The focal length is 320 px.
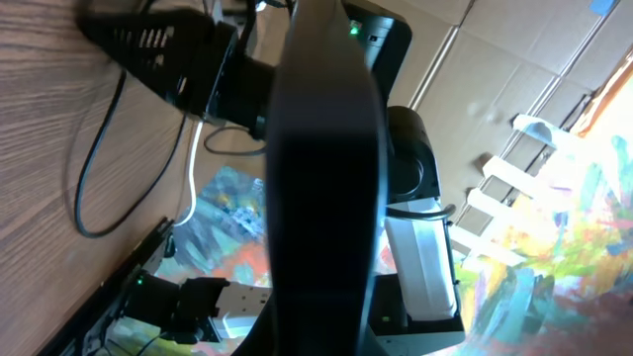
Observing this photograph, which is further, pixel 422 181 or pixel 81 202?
pixel 81 202

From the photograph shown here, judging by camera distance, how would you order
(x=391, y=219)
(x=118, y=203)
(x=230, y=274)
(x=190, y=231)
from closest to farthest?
(x=391, y=219) → (x=118, y=203) → (x=190, y=231) → (x=230, y=274)

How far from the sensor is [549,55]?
817 mm

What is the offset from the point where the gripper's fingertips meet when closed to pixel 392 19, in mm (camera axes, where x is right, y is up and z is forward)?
(52, 143, 124)

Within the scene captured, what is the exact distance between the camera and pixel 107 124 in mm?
304

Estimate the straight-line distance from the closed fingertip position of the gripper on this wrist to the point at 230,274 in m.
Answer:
1.20

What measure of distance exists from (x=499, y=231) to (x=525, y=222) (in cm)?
8.3

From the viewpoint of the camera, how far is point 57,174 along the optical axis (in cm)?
26.4

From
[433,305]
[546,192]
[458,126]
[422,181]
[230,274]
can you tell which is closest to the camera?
[422,181]

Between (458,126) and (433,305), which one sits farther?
(458,126)

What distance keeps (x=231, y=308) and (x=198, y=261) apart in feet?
2.70

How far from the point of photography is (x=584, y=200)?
3.247 ft

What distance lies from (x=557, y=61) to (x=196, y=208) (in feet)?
3.72

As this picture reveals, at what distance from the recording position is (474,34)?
0.81 meters

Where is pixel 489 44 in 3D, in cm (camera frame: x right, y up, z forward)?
(44.0, 34.2, 81.6)

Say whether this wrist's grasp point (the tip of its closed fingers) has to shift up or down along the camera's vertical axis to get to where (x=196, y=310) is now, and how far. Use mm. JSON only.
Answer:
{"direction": "down", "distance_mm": 145}

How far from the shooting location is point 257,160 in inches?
39.26

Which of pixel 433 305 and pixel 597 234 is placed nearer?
pixel 433 305

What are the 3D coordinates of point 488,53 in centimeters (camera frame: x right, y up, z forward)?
(44.2, 32.3, 82.6)

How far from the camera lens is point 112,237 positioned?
409mm

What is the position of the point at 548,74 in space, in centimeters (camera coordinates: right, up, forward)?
(60.8, 27.3, 83.7)

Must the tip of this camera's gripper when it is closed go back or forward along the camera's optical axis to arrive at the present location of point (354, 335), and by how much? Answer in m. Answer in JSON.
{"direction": "back", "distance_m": 0.039}

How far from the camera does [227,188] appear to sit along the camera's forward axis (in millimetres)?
1046

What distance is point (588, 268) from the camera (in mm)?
1105

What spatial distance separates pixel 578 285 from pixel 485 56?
3.004ft

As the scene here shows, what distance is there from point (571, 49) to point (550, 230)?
0.57m

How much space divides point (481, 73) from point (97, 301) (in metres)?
0.95
